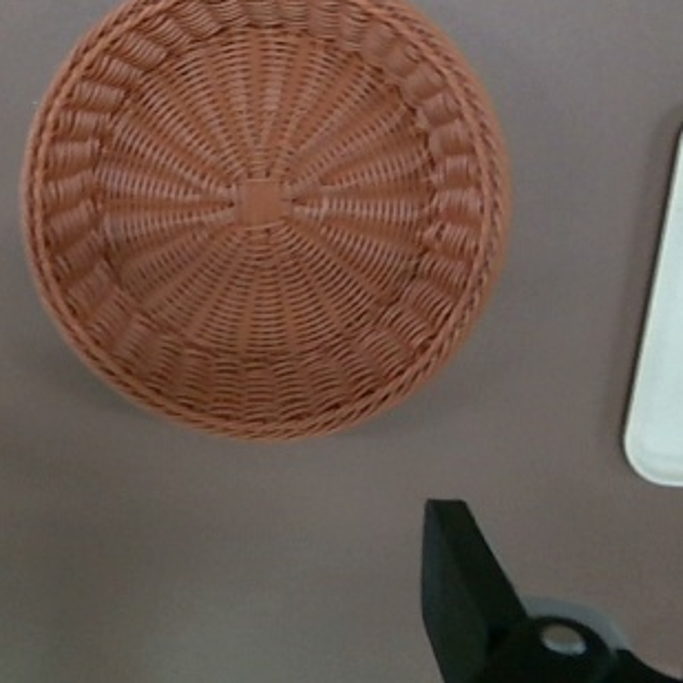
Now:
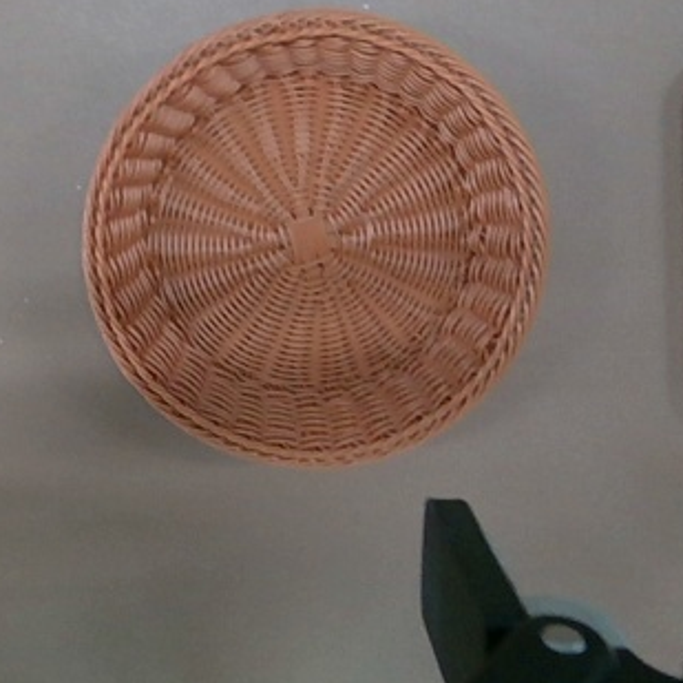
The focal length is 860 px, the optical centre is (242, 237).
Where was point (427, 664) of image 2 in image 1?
[301, 654]
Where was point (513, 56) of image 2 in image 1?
[508, 53]
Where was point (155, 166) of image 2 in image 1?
[116, 96]
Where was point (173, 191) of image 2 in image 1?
[130, 125]
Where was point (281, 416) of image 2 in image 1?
[198, 377]
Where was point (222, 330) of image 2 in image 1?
[154, 278]
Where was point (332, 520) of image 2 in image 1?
[233, 493]
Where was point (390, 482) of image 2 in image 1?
[298, 466]
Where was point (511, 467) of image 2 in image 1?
[424, 474]
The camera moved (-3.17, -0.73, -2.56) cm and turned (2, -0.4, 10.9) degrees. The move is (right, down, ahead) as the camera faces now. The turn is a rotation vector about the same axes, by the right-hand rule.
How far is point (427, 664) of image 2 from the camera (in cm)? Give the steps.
In image 1: (301, 654)
Lens distortion: small
Without the rotation = (301, 654) rotated by (-2, 0.4, -10.9) degrees = (390, 672)
Disparity in x = 390 - 427 = -37 px
Pixels from centre = 390 - 242 = 148 px
Depth = (focal length · move right - pixels from centre · move ahead) / disparity = (860 · (-3.17) - 148 · (-2.56)) / (-37) = (-2726.2 - (-378.88)) / (-37) = -2347.32 / (-37) = 63.4 cm
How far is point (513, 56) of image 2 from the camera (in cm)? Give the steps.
In image 1: (508, 53)
Lens distortion: small
Without the rotation = (508, 53) rotated by (-2, 0.4, -10.9) degrees = (476, 37)
Disparity in x = 476 - 513 = -37 px
Pixels from centre = 476 - 242 = 234 px
Depth = (focal length · move right - pixels from centre · move ahead) / disparity = (860 · (-3.17) - 234 · (-2.56)) / (-37) = (-2726.2 - (-599.04)) / (-37) = -2127.16 / (-37) = 57.5 cm
